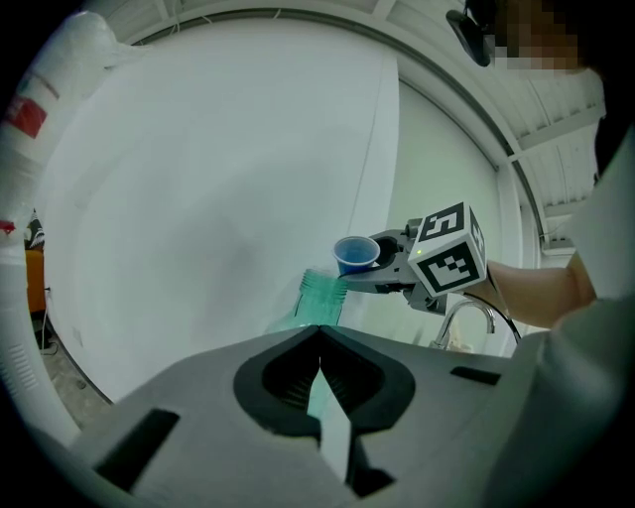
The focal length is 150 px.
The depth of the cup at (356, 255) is 25 cm.
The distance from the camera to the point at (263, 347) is 7 cm.
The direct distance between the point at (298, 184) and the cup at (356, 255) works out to 20 cm.
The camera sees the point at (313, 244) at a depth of 32 cm.
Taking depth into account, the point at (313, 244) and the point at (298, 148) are 24 cm apart.
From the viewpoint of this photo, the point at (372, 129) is 37 cm away.
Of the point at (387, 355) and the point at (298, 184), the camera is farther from the point at (298, 184).
